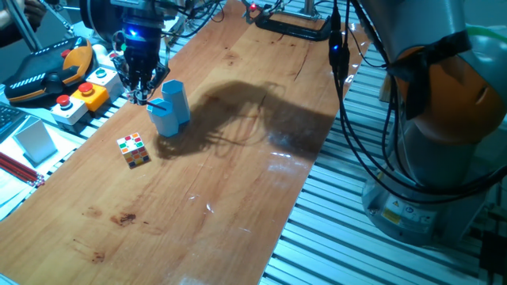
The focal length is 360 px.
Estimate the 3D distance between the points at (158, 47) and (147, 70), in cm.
5.6
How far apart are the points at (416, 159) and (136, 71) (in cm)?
61.9
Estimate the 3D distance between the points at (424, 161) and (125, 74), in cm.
66.6
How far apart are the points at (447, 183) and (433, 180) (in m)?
0.02
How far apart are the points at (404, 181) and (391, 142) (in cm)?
8.4
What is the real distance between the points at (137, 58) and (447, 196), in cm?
69.1
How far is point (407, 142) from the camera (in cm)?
68.7
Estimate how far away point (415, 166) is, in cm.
66.6
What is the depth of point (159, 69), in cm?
80.1
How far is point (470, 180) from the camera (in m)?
0.66
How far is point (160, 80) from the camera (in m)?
0.82
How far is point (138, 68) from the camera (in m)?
0.82
